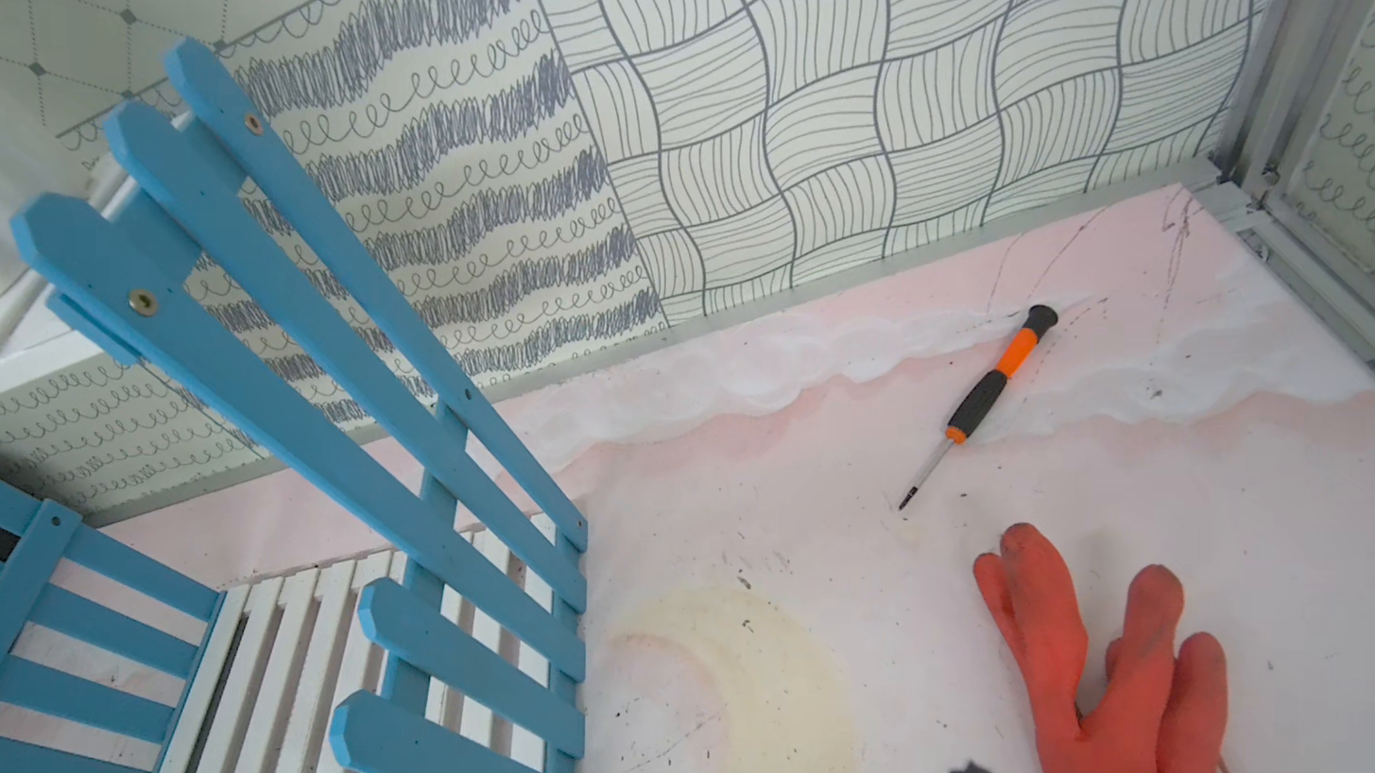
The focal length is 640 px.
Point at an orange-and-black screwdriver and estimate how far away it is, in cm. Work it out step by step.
Location: (1039, 321)
Opposite edges: (898, 507), (1049, 307)
Apparent size = √((1049 − 898)² + (507 − 307)²) = 251 px
Physical size ≈ 14.4 cm
Distance from the camera = focal length × physical size ÷ apparent size = 640 × 14.4 ÷ 251 = 36.7 cm
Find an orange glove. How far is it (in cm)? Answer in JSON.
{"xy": [1127, 758], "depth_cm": 23.3}
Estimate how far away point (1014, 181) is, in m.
0.433
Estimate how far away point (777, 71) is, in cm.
37.1
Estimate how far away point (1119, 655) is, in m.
0.253
